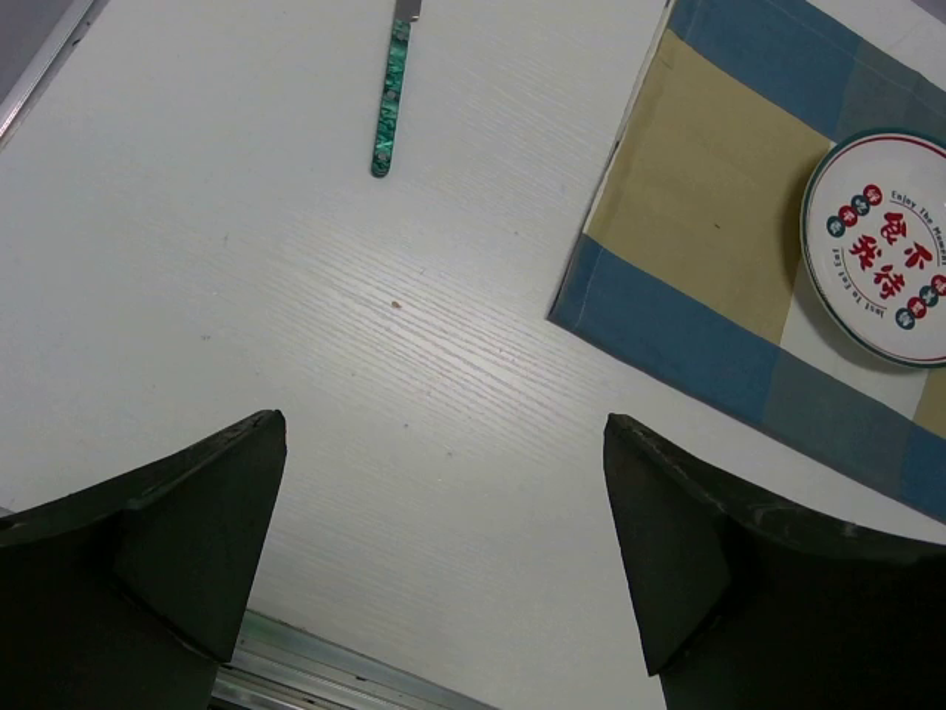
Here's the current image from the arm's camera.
**Question:** Which vertical edge of the frame is the closest one to the fabric at pixel column 688, row 284, left or right?
**Answer:** right

**Question:** If this photo were flipped left to right, which half would the part of the fabric at pixel column 688, row 284 appear in, left or right?
**Answer:** left

